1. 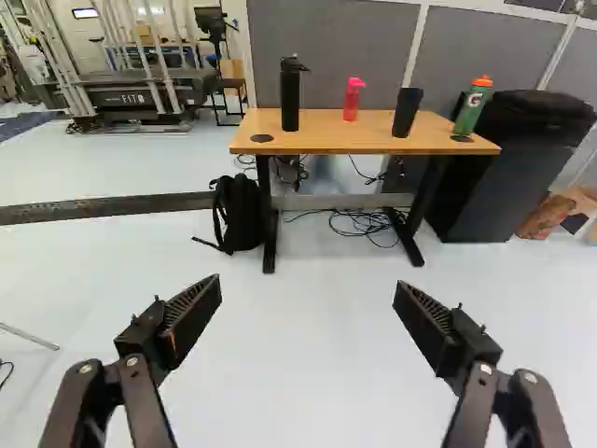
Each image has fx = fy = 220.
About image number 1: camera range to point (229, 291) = 1072 millimetres
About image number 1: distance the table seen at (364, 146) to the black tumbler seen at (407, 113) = 200 millimetres
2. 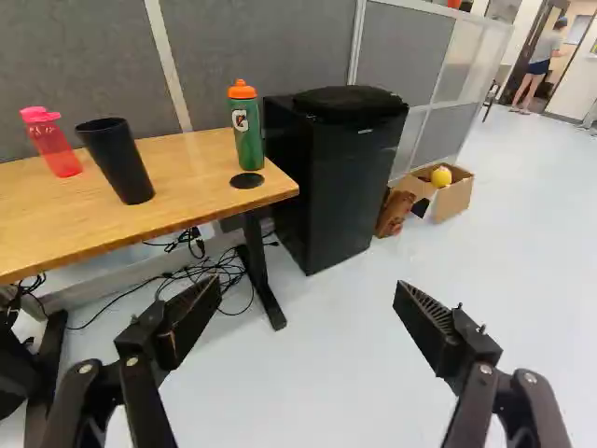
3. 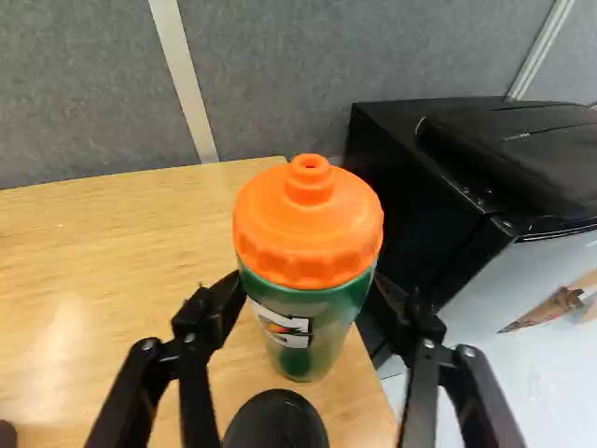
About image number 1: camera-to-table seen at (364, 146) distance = 800 millimetres
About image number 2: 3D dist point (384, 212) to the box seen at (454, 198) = 620 millimetres
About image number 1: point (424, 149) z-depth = 806 millimetres
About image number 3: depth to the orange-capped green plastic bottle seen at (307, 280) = 78 millimetres
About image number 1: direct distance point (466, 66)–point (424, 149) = 754 millimetres
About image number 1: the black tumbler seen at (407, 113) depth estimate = 803 millimetres
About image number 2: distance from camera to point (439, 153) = 2043 millimetres
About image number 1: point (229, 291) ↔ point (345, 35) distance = 1329 millimetres
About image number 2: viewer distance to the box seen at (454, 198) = 1562 millimetres
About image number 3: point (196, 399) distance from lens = 89 millimetres
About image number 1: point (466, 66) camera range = 1120 millimetres
